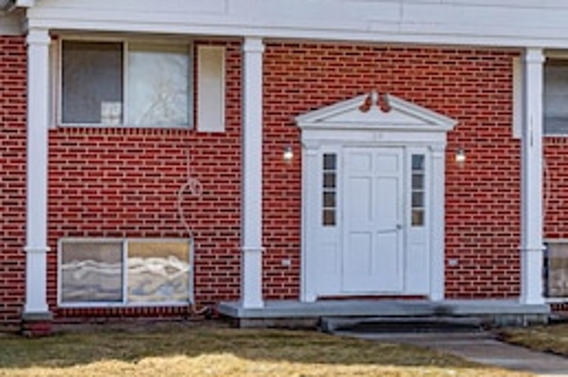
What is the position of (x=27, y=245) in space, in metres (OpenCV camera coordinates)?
(-3.30, 0.74, 20.29)

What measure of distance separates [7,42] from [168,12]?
2.24 metres

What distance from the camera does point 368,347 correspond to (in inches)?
718

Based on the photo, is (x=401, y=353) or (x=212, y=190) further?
(x=212, y=190)

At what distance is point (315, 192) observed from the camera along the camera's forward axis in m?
22.0

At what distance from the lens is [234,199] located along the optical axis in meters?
22.0

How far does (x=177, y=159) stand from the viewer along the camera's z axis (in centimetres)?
2183

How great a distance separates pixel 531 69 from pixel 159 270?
5.90 m

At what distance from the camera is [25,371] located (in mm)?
15792

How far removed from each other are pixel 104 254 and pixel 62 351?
412 cm

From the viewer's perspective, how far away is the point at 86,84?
21653 mm

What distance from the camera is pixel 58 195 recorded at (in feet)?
70.0

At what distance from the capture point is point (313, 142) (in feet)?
72.2

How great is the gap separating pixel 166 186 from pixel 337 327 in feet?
10.3

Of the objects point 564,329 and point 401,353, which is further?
point 564,329

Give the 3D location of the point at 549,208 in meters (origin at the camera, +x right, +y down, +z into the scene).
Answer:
(3.91, 0.29, 22.94)

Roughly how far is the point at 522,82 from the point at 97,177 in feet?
20.0

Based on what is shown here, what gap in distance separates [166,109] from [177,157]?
2.28 ft

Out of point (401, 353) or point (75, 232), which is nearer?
point (401, 353)

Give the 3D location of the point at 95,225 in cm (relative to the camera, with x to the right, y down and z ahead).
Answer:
(-257, 51, 2153)

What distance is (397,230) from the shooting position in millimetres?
22168
